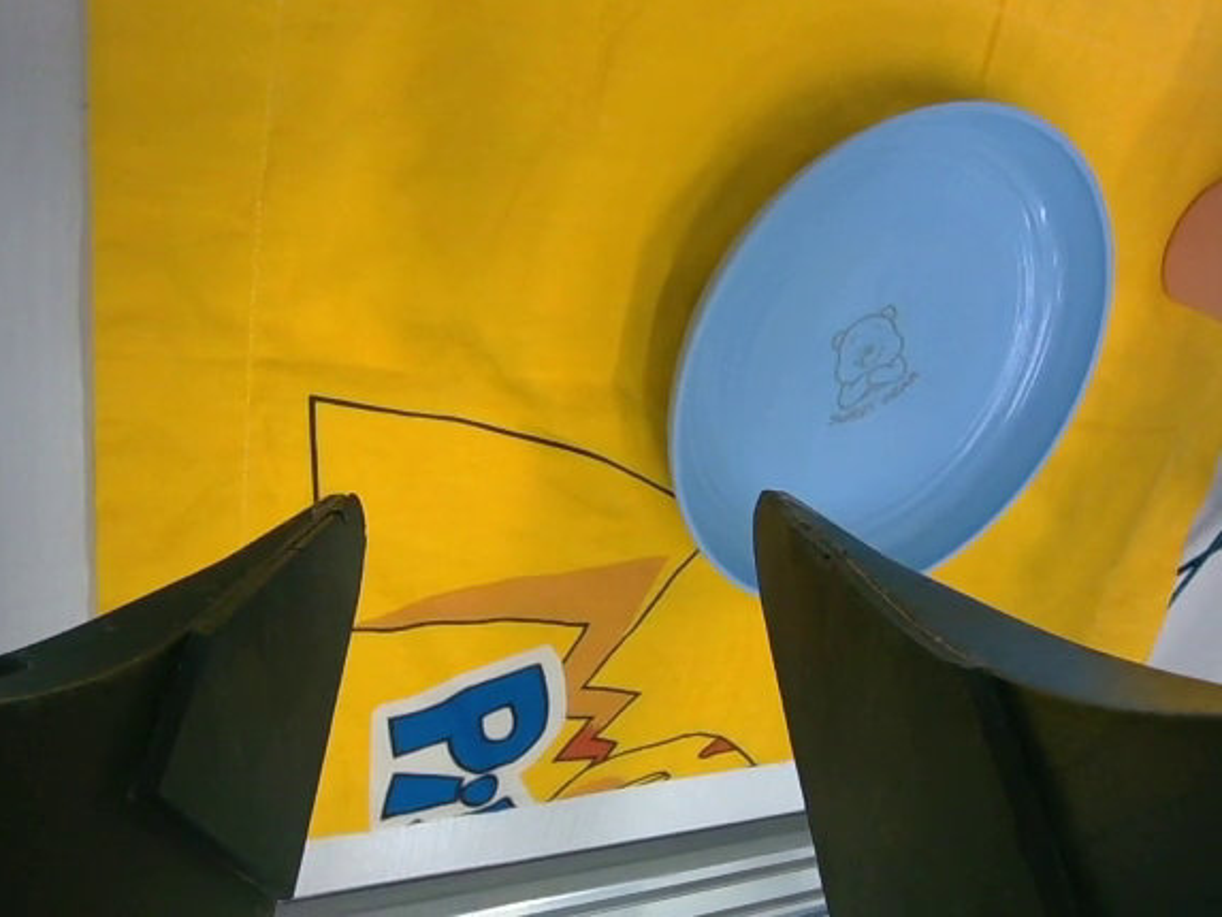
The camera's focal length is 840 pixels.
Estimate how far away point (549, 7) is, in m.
0.234
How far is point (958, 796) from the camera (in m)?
0.072
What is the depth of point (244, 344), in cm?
24.2
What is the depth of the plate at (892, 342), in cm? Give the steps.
True size ≈ 19.6 cm
Opposite edges: (724, 573), (1055, 131)
Apparent size = √((1055 - 724)² + (573 - 131)²) = 552 px
Distance from the camera = focal length · true size / apparent size = 840 · 19.6 / 552 = 29.8 cm
